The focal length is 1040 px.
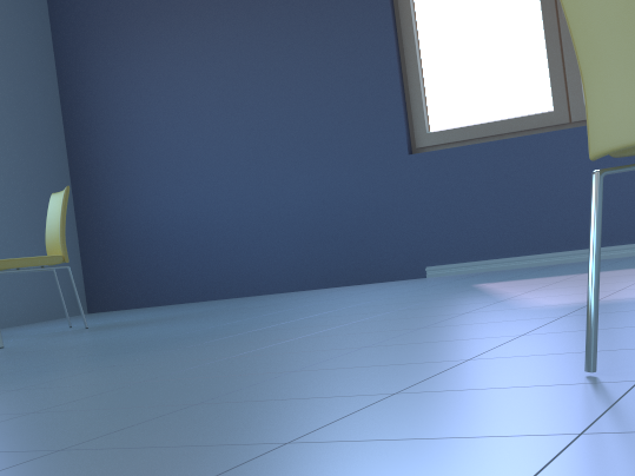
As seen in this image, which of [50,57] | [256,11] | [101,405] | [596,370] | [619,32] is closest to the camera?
[619,32]

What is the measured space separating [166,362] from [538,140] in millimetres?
3397

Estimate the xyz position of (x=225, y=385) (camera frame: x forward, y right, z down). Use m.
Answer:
(2.07, -0.18, 0.29)

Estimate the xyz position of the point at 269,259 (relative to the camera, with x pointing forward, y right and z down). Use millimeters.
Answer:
(6457, -297, 135)

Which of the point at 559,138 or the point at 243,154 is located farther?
the point at 243,154

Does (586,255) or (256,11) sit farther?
(256,11)

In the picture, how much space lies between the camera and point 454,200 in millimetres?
5872

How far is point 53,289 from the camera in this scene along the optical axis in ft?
22.6

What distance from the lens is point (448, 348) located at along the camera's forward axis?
7.32 feet

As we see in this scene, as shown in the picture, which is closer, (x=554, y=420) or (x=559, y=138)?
(x=554, y=420)

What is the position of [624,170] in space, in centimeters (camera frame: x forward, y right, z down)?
(161, 48, -11)

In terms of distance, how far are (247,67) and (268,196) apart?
0.80 m

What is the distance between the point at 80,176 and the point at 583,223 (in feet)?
11.2

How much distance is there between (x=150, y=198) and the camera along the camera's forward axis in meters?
6.85

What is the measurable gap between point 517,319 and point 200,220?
421 centimetres

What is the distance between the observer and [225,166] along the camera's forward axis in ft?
21.6

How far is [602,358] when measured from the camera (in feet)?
5.80

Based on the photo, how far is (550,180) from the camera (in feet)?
18.4

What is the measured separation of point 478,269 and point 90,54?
3034 mm

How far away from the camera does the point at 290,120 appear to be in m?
6.34

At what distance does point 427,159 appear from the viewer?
593 centimetres

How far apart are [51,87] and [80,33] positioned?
0.41 metres

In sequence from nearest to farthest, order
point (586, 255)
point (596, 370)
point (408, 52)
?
point (596, 370) < point (586, 255) < point (408, 52)
